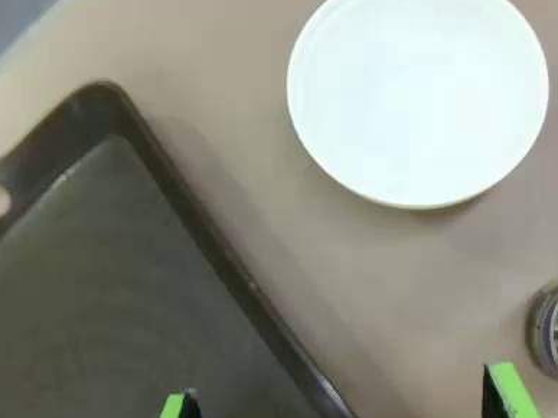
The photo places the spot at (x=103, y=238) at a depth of 25.9 centimeters.
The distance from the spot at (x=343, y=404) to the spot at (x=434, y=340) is 5.2 centimeters.
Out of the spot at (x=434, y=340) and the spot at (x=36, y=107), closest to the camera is the spot at (x=434, y=340).
